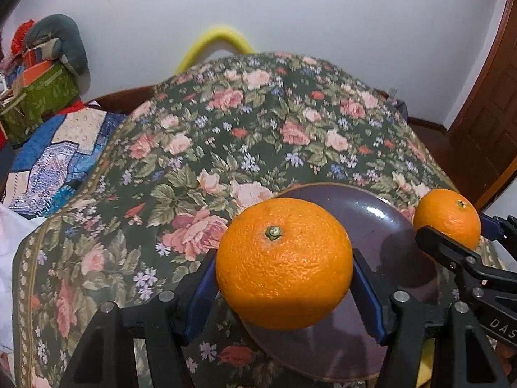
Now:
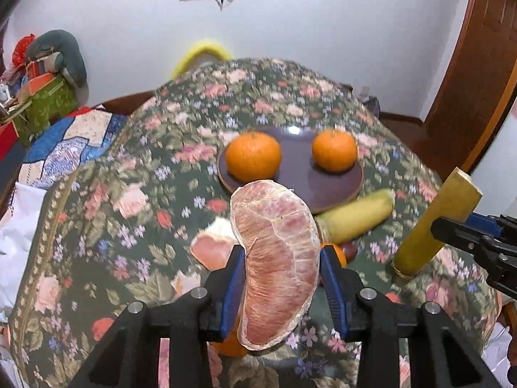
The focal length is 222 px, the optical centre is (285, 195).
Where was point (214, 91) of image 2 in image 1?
[225, 99]
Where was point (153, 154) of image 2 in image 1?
[128, 240]
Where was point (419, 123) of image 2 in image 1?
[442, 131]
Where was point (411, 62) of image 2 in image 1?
[442, 67]
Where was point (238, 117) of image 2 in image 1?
[259, 152]
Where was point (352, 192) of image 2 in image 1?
hidden
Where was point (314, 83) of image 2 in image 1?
[356, 96]
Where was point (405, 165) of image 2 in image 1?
hidden
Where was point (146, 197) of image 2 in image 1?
hidden
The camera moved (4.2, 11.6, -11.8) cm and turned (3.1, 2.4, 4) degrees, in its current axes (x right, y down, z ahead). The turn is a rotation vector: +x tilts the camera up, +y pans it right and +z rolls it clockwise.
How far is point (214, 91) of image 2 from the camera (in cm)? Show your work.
Same point in image 1: (225, 99)
Lens distortion: too large to triangulate
Estimated depth ≈ 48.4 cm
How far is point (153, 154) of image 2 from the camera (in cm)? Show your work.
Same point in image 1: (128, 240)
Lens distortion: too large to triangulate
Estimated depth ≈ 26.7 cm
